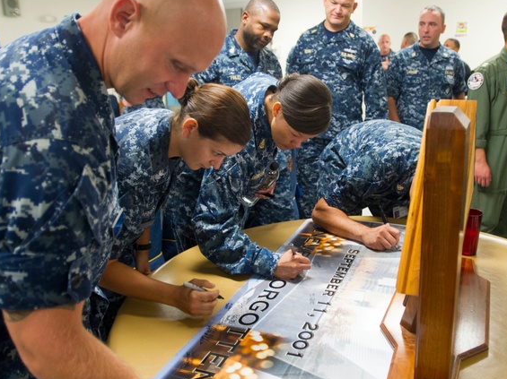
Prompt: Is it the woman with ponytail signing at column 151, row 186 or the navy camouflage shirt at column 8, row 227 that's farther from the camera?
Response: The woman with ponytail signing lies farther out.

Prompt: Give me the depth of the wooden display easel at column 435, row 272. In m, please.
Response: Around 1.087 m.

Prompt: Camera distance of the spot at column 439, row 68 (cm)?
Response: The spot at column 439, row 68 sits about 396.7 cm away.

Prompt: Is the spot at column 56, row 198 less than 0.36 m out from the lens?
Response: Nope

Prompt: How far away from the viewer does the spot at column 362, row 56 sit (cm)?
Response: The depth is 339.8 cm.

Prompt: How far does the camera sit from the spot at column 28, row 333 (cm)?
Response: Roughly 93.3 cm from the viewpoint.

